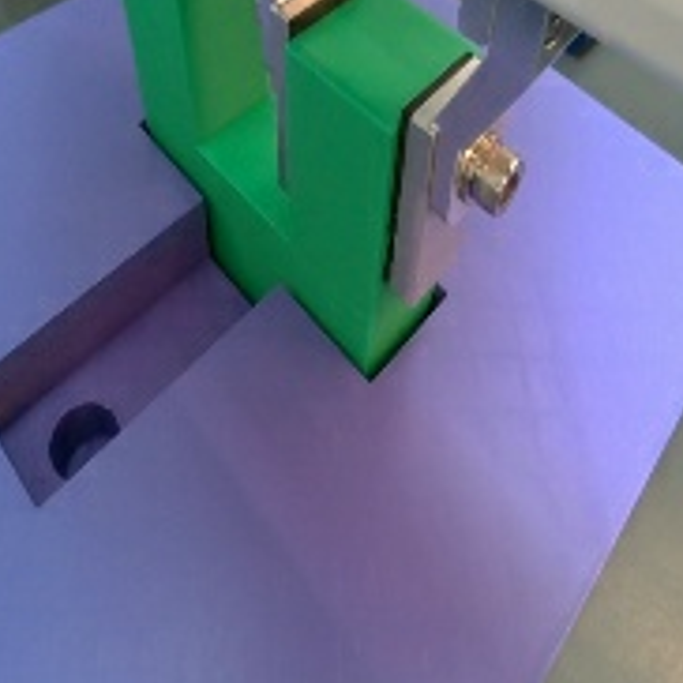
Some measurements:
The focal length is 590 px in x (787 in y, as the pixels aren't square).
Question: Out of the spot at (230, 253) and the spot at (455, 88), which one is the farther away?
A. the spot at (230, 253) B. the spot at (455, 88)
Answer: A.

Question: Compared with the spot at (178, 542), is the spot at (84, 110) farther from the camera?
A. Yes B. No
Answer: A.

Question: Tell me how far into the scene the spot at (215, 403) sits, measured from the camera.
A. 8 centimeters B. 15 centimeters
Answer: B.

